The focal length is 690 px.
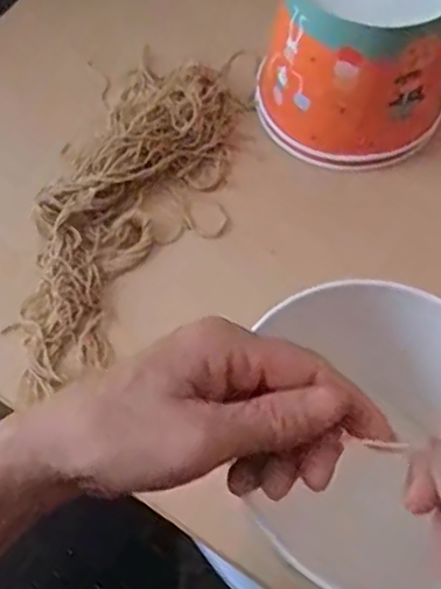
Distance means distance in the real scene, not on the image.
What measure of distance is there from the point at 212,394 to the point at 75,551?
0.342 metres

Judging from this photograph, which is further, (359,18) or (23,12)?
(23,12)

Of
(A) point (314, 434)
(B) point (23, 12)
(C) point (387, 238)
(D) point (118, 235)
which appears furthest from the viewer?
(C) point (387, 238)

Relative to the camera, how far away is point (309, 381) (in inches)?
11.95

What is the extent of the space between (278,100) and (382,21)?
4.65 inches

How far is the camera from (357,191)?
0.750 metres

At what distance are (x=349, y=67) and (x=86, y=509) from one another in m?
0.407

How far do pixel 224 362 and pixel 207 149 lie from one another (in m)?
0.345

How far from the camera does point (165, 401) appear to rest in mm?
281

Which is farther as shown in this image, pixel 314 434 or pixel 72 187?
pixel 72 187

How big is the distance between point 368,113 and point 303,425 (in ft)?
1.117

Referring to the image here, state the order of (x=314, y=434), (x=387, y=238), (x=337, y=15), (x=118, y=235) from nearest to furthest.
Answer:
(x=314, y=434), (x=337, y=15), (x=118, y=235), (x=387, y=238)

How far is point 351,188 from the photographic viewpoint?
74.7 cm

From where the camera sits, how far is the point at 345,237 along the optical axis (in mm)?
777

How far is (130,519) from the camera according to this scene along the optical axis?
58.5 centimetres

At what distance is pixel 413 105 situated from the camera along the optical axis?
55.7 cm

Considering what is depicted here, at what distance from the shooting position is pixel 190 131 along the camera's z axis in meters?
0.591

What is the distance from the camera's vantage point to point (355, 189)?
2.451 feet

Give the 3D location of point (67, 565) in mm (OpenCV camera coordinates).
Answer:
(-123, 214, 563)

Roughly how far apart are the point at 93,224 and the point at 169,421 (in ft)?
1.023

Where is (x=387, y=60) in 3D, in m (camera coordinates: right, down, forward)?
(0.125, -0.175, 0.511)

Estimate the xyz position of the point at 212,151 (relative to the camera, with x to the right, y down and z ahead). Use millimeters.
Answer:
(-6, -127, 603)

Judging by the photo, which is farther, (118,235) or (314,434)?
(118,235)
